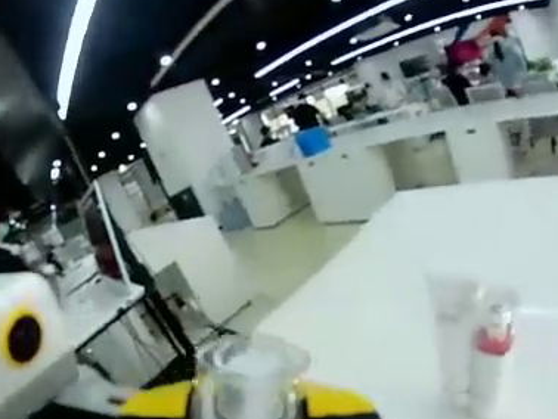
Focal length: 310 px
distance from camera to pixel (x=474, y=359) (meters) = 0.22
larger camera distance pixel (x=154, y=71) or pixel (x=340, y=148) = pixel (x=154, y=71)
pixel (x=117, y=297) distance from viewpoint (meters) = 0.58
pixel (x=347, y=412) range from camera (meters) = 0.08
